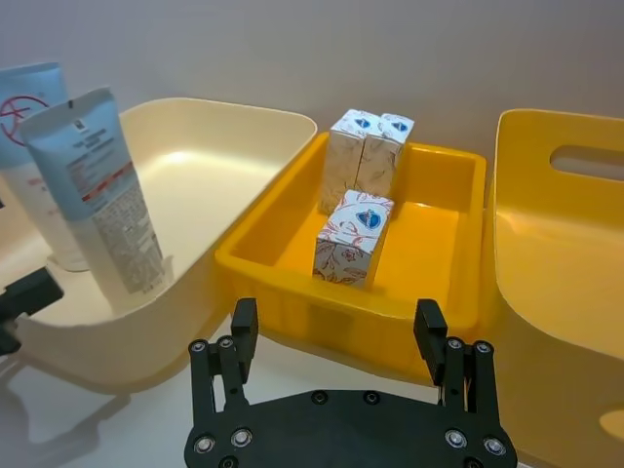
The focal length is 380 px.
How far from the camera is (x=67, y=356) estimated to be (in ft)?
0.779

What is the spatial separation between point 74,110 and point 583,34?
0.399m

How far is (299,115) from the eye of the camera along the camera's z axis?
1.506 feet

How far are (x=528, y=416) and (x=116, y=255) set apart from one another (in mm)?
268

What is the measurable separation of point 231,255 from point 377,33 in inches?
10.83

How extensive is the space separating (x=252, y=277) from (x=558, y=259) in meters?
0.306

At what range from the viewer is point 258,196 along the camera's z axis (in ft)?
1.038

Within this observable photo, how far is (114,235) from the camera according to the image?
10.01 inches

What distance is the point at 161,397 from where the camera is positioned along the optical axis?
0.262 metres

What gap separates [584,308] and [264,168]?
379 millimetres

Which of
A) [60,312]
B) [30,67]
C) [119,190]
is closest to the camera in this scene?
[119,190]

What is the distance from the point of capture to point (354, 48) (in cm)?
40.1

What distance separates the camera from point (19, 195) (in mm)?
303

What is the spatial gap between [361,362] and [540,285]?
0.632 ft

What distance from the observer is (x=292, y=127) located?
0.470 metres

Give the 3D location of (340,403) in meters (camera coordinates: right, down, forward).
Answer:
(0.009, 0.053, 0.120)

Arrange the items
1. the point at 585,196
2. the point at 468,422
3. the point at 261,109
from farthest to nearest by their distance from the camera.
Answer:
the point at 261,109, the point at 585,196, the point at 468,422

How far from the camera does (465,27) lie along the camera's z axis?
0.355 m

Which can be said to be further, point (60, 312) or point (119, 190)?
point (60, 312)

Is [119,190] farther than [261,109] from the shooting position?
No

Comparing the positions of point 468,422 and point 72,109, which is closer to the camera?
point 468,422

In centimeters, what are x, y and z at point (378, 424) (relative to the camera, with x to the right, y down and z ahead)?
(1.9, 5.7, 11.4)

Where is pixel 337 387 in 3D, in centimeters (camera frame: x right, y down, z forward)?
(1.7, 10.8, 26.9)
